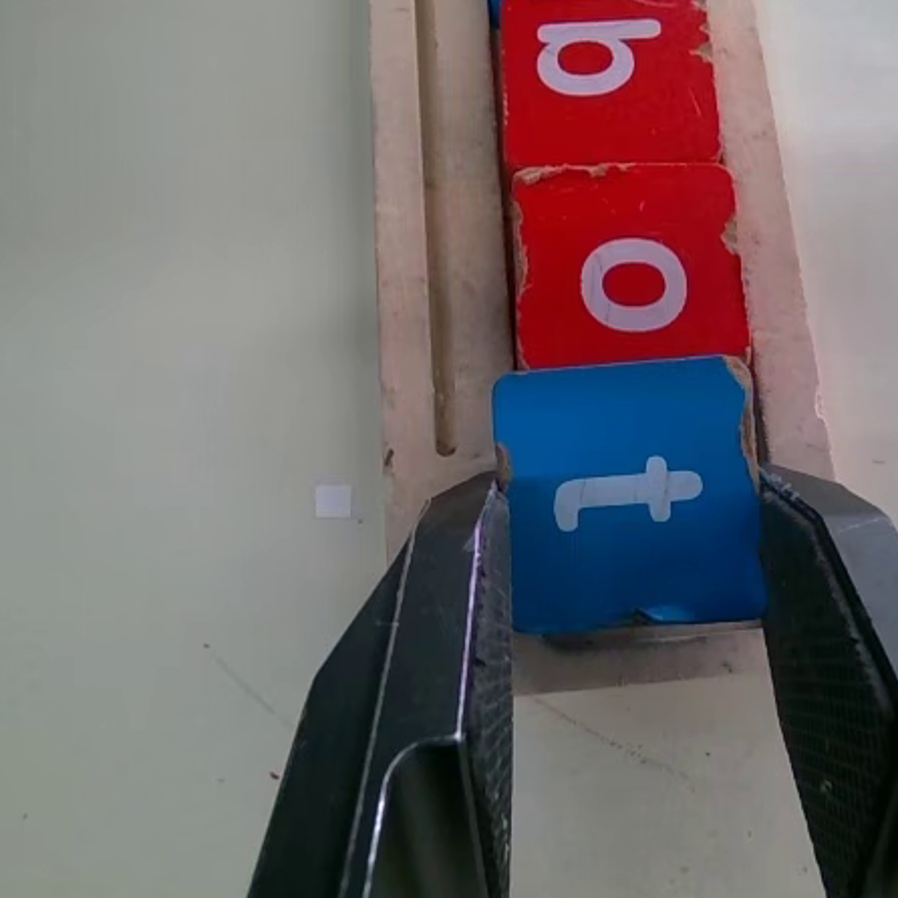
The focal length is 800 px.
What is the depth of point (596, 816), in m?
0.104
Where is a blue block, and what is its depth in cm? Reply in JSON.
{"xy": [631, 486], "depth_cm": 9.4}
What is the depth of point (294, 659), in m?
0.110
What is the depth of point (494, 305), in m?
0.115
